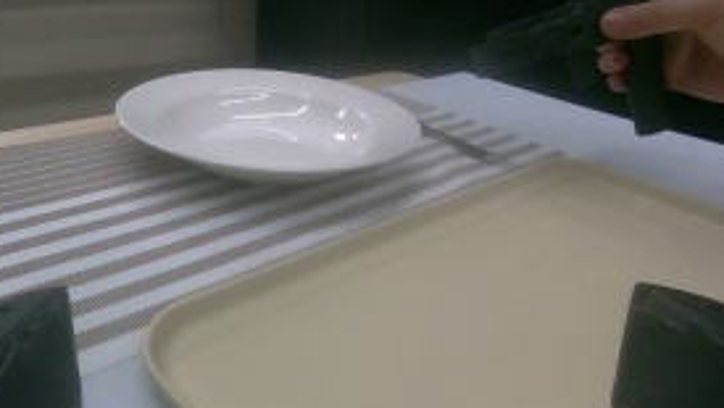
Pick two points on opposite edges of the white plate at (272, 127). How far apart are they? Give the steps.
True size ≈ 20.2 cm
Edges: (125, 125), (417, 125)
Apparent size = 417 - 125 = 292 px
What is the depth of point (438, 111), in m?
0.552
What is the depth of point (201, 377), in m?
0.222
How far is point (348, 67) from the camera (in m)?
1.396
